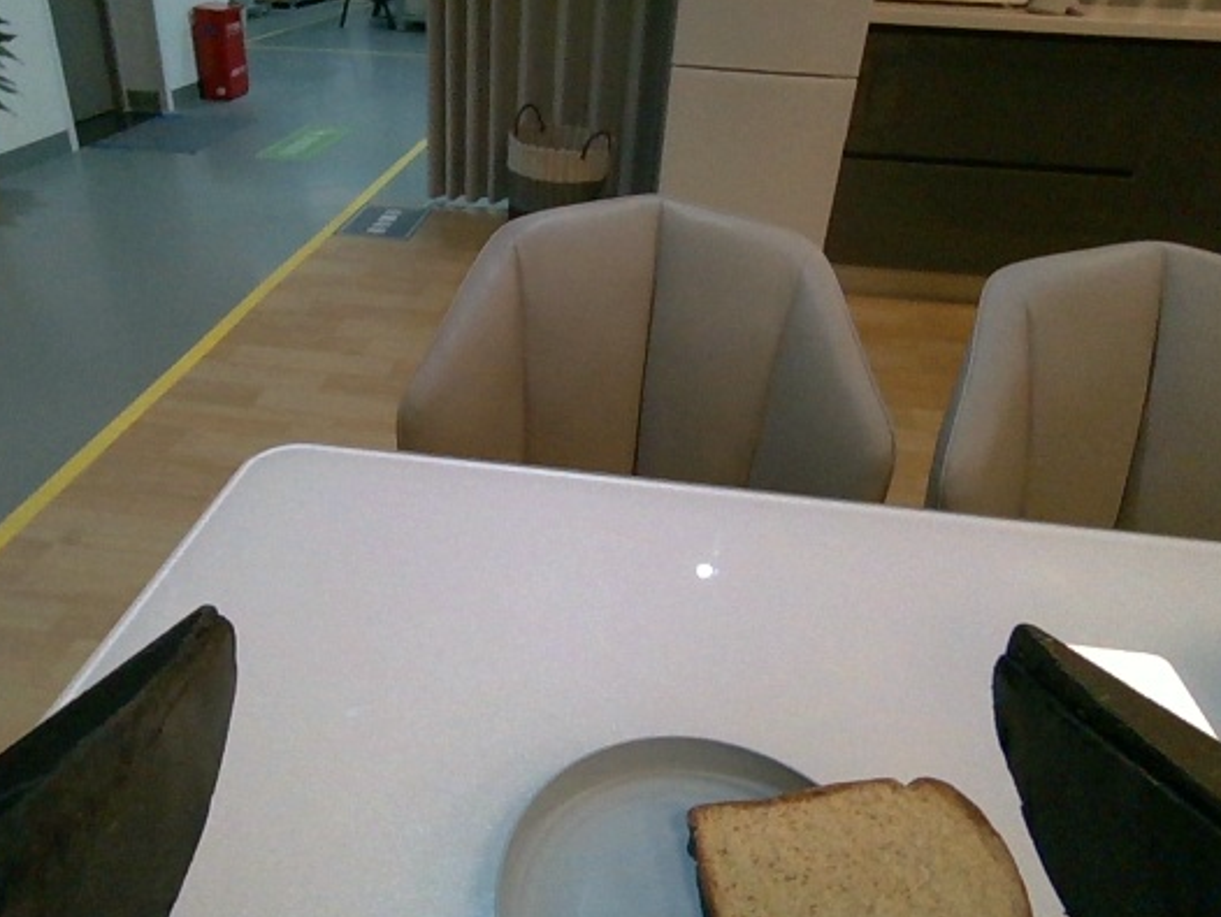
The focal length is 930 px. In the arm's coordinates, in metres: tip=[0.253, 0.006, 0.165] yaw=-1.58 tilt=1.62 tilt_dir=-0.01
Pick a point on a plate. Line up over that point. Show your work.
Plate: pixel (597, 890)
Going straight down, the gripper lands: below the image
Gap right in the image: about 0.037 m
Gap up in the image: about 0.223 m
Image right, in the arm's axes = (cos(yaw), sin(yaw)) = (cos(-1.58), sin(-1.58)) = (-0.009, -1.000)
Image up, in the arm's axes = (-sin(yaw), cos(yaw)) = (1.000, -0.009)
Move = gap right * image right + gap up * image up = 0.037 * (-0.009, -1.000) + 0.223 * (1.000, -0.009) = (0.223, -0.039) m
Goal = tip + move = (0.253, 0.006) + (0.223, -0.039) = (0.476, -0.033) m
Length of the move = sqrt(0.223^2 + (-0.039)^2) = 0.226 m
Lined up before the move (within 0.02 m)? 0.226 >= 0.02, so no
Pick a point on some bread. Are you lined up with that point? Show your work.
Bread: pixel (876, 885)
Going straight down, the gripper lands: below the image
Gap right in the image: about 0.168 m
Gap up in the image: about 0.215 m
Image right, in the arm's axes = (cos(yaw), sin(yaw)) = (cos(-1.58), sin(-1.58)) = (-0.009, -1.000)
Image up, in the arm's axes = (-sin(yaw), cos(yaw)) = (1.000, -0.009)
Move = gap right * image right + gap up * image up = 0.168 * (-0.009, -1.000) + 0.215 * (1.000, -0.009) = (0.213, -0.170) m
Goal = tip + move = (0.253, 0.006) + (0.213, -0.170) = (0.466, -0.164) m
Length of the move = sqrt(0.213^2 + (-0.170)^2) = 0.273 m
Lined up (within 0.02 m)? 0.273 >= 0.02, so no
